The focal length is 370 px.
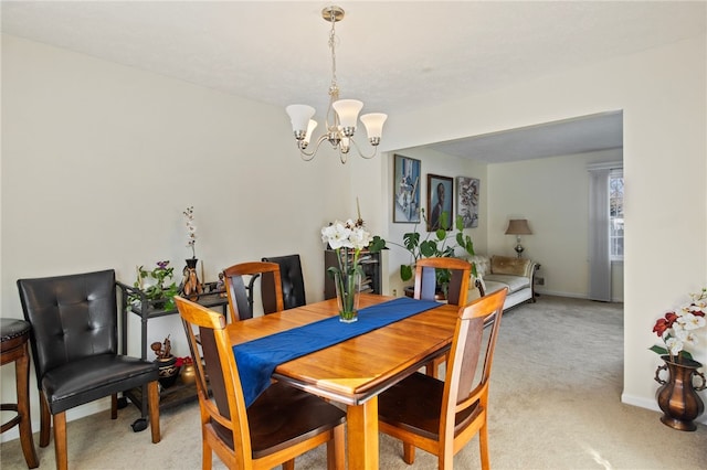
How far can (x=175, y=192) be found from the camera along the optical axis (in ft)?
9.71

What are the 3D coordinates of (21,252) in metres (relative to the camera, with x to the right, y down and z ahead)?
(-2.04, 0.11, 2.30)

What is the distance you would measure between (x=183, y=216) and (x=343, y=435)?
2141 mm

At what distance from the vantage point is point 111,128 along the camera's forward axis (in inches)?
104

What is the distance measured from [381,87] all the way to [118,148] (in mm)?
2054

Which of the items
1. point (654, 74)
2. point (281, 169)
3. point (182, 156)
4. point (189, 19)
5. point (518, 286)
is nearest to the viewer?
point (189, 19)

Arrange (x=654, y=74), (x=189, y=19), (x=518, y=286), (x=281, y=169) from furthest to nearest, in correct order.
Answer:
(x=518, y=286)
(x=281, y=169)
(x=654, y=74)
(x=189, y=19)

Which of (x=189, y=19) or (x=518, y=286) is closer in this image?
(x=189, y=19)

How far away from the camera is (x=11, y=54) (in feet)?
7.41

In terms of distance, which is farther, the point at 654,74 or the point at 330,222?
the point at 330,222

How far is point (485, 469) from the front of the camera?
5.80 feet

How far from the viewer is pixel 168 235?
115 inches

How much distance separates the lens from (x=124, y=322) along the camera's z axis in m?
2.66

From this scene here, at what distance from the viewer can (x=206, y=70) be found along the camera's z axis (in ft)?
9.02

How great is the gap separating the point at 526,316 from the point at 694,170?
312 cm

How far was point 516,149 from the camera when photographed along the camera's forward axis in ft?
18.2

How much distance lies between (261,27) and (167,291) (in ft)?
5.92

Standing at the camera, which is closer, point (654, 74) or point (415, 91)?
point (654, 74)

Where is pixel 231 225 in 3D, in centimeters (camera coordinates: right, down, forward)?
(-108, -8, 332)

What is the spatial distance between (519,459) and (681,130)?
2.26 meters

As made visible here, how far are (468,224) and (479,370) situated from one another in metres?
3.57

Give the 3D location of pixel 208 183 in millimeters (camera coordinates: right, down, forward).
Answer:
(-1228, -434, 3162)

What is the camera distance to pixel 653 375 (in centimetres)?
256
